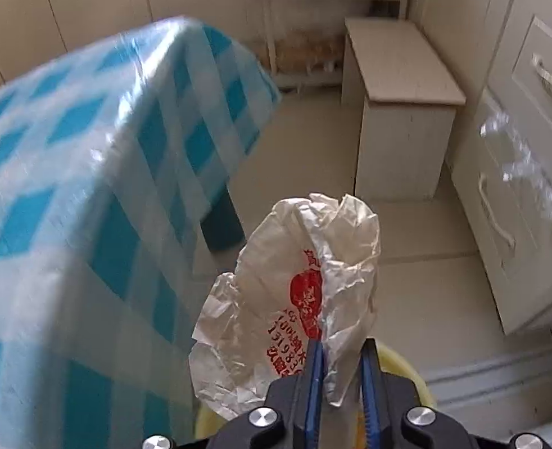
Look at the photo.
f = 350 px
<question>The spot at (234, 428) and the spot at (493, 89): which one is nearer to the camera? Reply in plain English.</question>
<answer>The spot at (234, 428) is closer to the camera.</answer>
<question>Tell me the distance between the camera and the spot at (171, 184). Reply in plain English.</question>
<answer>About 0.348 m.</answer>
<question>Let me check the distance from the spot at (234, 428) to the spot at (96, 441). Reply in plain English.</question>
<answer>About 0.157 m, straight-line.</answer>
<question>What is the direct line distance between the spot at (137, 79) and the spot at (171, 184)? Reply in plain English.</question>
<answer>Roughly 0.115 m.</answer>
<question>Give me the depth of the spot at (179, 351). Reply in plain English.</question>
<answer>About 0.342 m from the camera.</answer>
